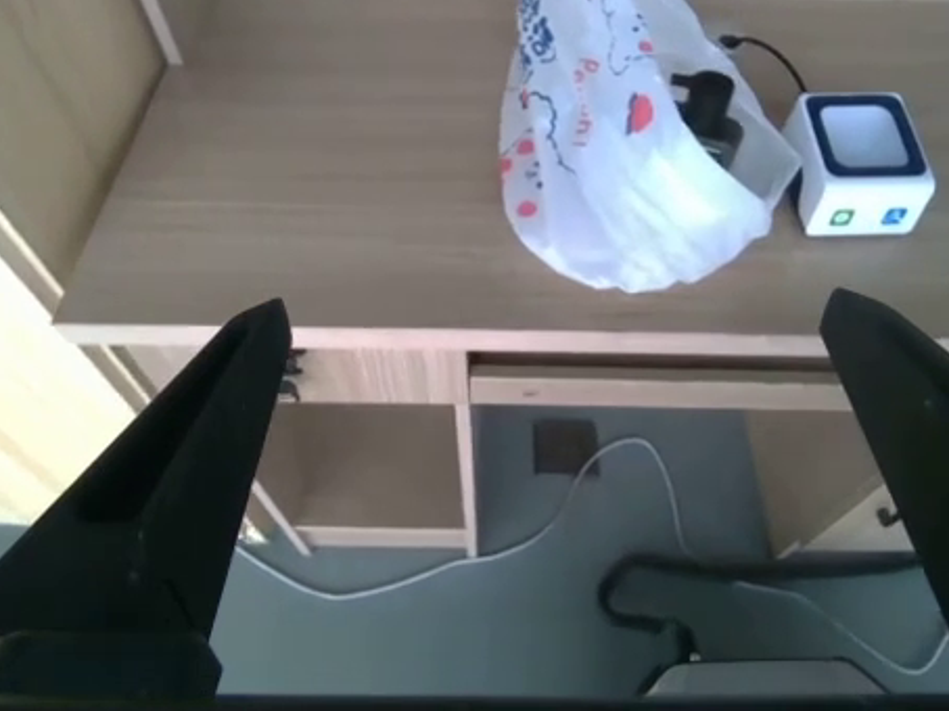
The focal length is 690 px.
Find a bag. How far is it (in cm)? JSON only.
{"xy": [626, 168], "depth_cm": 47.7}
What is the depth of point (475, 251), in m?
0.563
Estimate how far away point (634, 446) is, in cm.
124.5
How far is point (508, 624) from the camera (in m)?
1.076
